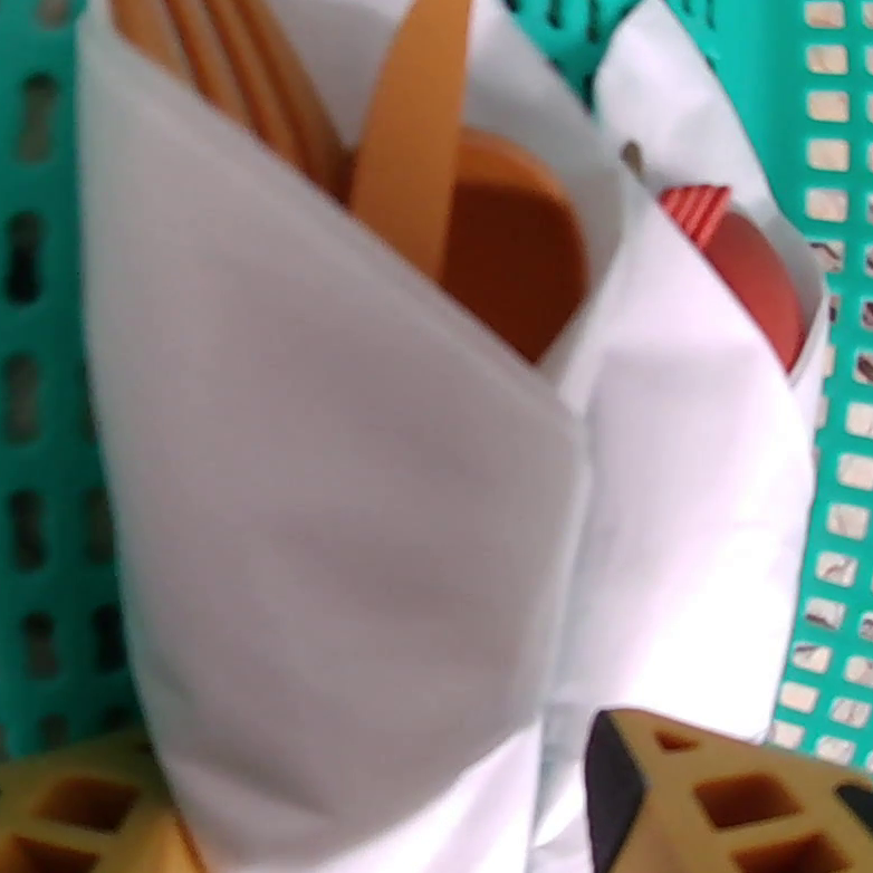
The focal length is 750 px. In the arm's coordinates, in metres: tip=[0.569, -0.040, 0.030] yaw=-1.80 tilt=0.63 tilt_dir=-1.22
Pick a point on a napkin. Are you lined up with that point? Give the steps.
Napkin: at (703, 475)
Going straight down, the gripper lands at: (332, 677)
Offset right in the image ≈ 0.051 m
Offset up in the image ≈ 0.028 m
Image right, in the arm's axes = (cos(yaw), sin(yaw)) = (cos(-1.80), sin(-1.80)) = (-0.227, -0.974)
Image up, in the arm's axes = (-sin(yaw), cos(yaw)) = (0.974, -0.227)
Move = offset right × image right + offset up × image up = 0.051 × (-0.227, -0.974) + 0.028 × (0.974, -0.227) = (0.016, -0.056) m
Goal = tip + move = (0.569, -0.040) + (0.016, -0.056) = (0.585, -0.096) m
Distance to move = √(0.016² + (-0.056)²) = 0.058 m
Lined up (within 0.02 m)? 0.058 ≥ 0.02, so no
